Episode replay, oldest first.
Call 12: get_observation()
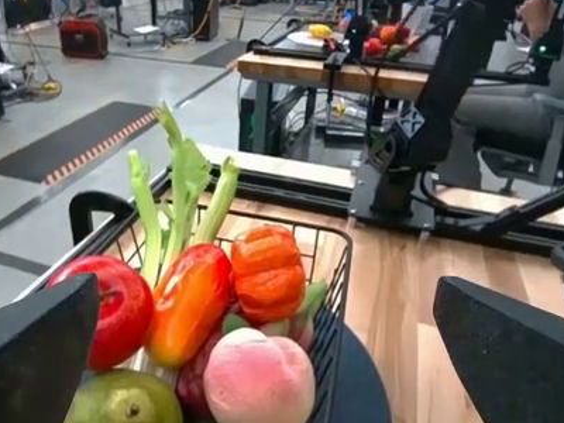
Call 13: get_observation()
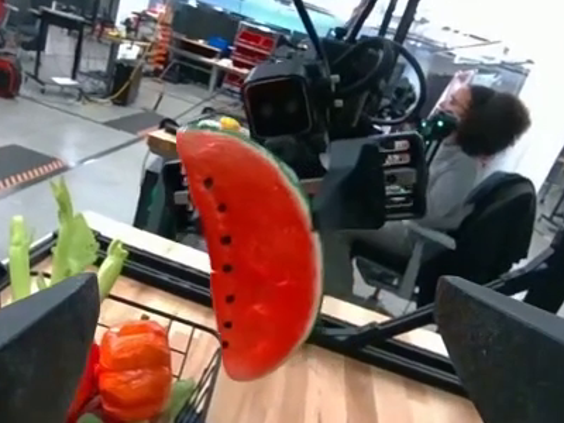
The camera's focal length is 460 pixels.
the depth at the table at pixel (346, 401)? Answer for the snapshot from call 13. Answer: 63.0 cm
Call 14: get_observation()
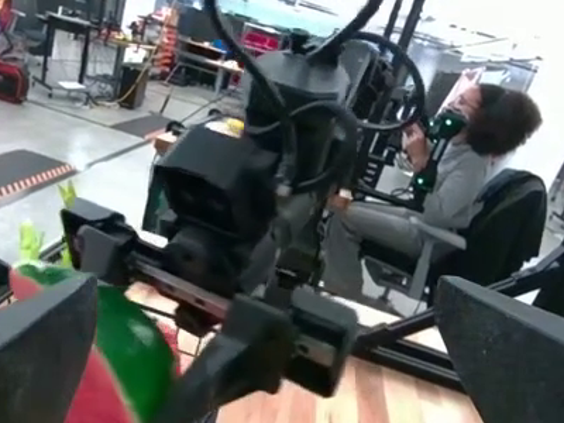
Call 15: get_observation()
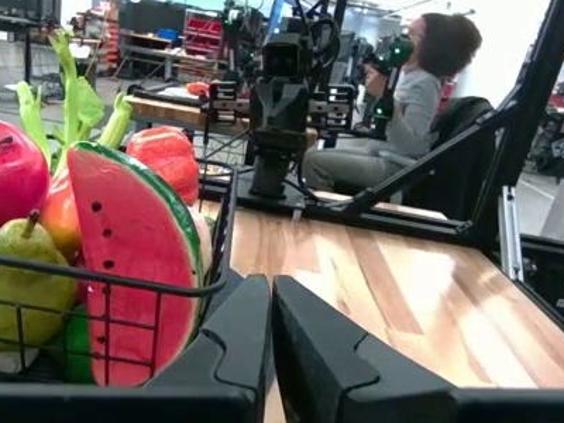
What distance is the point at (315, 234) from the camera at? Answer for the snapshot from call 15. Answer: 70.5 cm
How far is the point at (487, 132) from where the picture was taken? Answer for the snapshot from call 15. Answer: 73.2 cm
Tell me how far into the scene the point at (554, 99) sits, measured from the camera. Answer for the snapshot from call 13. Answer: 481.4 cm
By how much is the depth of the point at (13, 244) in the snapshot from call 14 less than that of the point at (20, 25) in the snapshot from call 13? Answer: 245.4 cm
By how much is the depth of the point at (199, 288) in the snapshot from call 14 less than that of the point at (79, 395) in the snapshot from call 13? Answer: 5.0 cm
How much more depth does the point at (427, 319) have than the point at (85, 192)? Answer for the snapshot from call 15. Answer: 29.4 cm
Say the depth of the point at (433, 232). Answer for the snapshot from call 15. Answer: 79.0 cm
